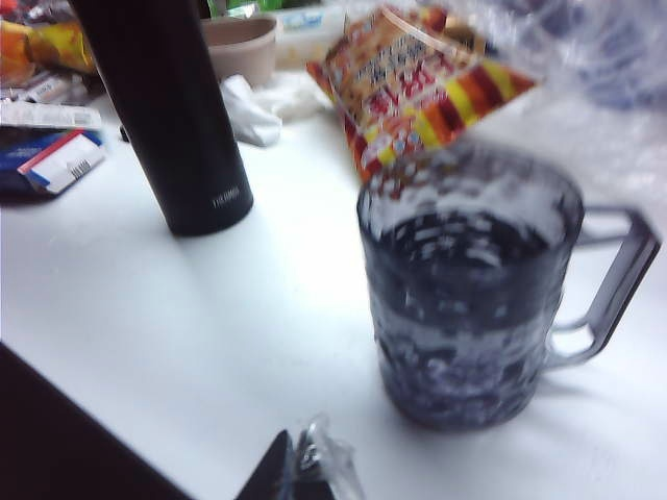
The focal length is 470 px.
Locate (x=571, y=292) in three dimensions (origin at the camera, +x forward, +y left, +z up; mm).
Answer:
(253, -123, -23)

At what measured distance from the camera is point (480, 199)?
0.208 meters

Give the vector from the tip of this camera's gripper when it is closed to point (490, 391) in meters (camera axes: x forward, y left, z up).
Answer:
(0.086, -0.067, -0.017)

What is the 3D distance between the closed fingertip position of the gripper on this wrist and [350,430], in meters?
0.122

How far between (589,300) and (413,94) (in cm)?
19.0

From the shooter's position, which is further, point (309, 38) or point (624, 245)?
point (309, 38)

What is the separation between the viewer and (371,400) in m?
0.219

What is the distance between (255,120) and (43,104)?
0.812 feet

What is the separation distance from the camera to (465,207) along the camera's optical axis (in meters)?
0.213

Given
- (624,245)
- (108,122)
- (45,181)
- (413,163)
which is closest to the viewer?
(624,245)

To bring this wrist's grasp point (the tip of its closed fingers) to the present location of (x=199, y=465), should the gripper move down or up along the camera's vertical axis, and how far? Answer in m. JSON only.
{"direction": "down", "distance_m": 0.056}

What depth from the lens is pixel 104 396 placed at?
24.0 centimetres

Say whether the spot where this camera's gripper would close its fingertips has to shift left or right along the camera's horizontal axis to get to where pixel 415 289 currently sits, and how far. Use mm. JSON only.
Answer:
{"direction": "right", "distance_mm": 33}

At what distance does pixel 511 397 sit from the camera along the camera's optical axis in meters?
0.189

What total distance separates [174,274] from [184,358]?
0.072 m

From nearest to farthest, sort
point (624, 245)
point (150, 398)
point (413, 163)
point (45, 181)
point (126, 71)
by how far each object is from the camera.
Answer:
point (624, 245), point (413, 163), point (150, 398), point (126, 71), point (45, 181)

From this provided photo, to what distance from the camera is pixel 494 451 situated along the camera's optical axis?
194mm

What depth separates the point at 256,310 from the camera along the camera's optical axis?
0.271m

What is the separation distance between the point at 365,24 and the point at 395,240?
0.253m

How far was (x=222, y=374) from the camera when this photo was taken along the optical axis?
0.788ft

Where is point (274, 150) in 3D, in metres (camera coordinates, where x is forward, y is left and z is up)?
(0.418, 0.057, 0.086)

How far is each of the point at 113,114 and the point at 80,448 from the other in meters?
0.410

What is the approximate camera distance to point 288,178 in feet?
1.239

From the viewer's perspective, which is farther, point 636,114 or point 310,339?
point 636,114

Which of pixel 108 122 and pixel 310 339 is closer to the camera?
pixel 310 339

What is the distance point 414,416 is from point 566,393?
6.8 centimetres

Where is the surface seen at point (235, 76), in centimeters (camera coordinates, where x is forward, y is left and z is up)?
(48.7, 10.7, 17.6)
